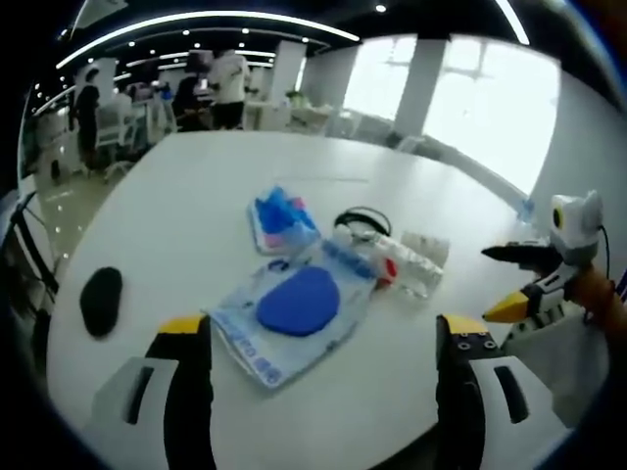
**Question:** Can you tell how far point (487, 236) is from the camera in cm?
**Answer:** Point (487, 236) sits about 54.2 cm away.

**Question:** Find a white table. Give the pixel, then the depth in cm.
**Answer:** (196, 186), 40.2 cm

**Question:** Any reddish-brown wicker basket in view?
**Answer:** no

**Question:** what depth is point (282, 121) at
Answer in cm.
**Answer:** Maybe 277.4 cm.

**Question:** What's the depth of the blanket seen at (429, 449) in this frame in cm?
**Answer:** I'd need a view that shows the blanket, and this one doesn't.

